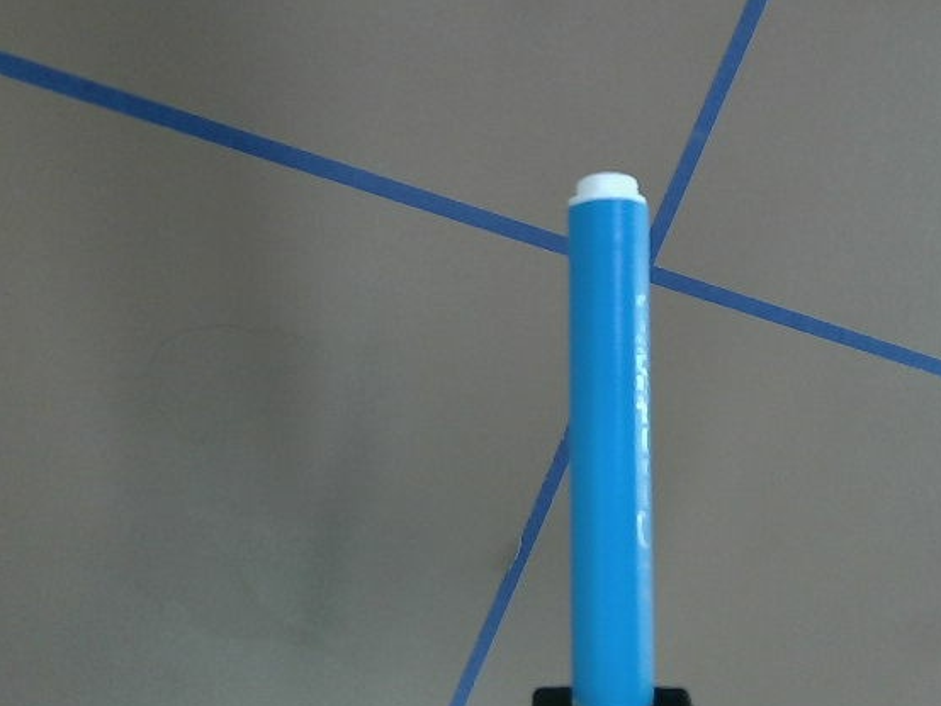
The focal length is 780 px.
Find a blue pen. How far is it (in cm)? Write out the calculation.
Pixel: (607, 207)
Edges: (571, 445), (650, 444)
Apparent span = sqrt((650 - 571)^2 + (445 - 444)^2) = 79 px
Real span ≈ 1.4 cm
Depth = focal length * real span / apparent span = 780 * 1.4 / 79 = 13.8 cm
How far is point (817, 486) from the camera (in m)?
0.51
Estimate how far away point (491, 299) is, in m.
0.42
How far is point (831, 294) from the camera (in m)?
0.46
